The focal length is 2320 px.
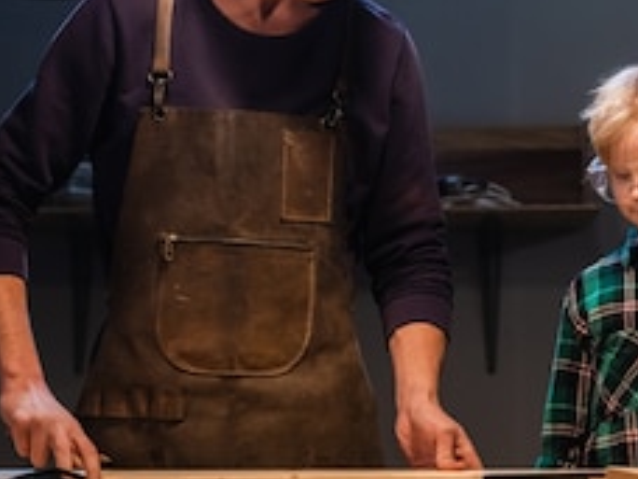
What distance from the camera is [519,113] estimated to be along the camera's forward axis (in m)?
5.55

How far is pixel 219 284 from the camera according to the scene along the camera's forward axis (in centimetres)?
320

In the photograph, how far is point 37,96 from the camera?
322 cm

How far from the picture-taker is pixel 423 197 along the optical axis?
3381mm

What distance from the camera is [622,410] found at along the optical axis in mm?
3540

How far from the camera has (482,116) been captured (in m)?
5.55

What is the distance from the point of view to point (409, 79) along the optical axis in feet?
11.1

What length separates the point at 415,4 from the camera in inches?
221

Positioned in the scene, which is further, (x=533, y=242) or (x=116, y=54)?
(x=533, y=242)

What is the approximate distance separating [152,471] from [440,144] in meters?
2.54

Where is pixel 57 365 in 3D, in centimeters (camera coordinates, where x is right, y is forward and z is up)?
(-63, 557, -30)

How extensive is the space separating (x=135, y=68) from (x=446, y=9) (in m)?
2.45

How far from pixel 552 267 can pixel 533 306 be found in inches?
4.1

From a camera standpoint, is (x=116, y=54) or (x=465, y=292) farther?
(x=465, y=292)

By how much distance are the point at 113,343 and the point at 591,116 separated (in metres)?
0.92

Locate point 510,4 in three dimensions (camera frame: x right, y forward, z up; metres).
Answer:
(0.46, 5.60, 0.57)

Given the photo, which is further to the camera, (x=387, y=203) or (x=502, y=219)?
(x=502, y=219)

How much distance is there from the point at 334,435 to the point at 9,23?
2661 mm

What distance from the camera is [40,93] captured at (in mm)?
3224

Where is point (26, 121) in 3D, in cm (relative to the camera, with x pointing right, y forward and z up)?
(-41, 322, 16)

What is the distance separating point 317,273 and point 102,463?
41 cm
